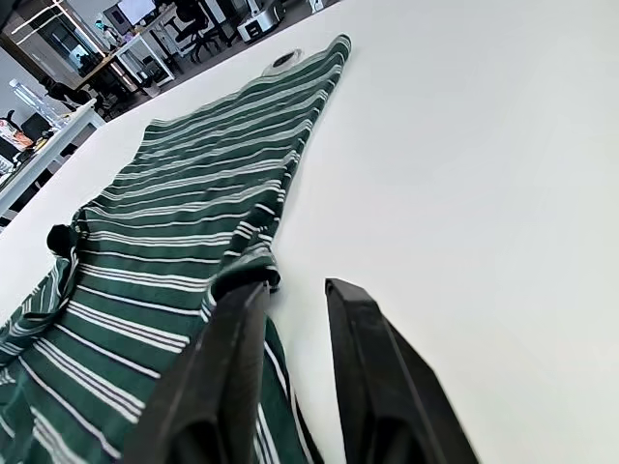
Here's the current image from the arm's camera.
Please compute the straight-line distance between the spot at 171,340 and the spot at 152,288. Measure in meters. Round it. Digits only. 0.06
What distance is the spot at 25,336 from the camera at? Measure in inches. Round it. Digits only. 11
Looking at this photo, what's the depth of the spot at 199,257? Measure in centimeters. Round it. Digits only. 23
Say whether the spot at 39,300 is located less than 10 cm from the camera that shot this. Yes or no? No.
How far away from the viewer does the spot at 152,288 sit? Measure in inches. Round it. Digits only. 9
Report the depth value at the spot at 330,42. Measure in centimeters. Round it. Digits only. 37
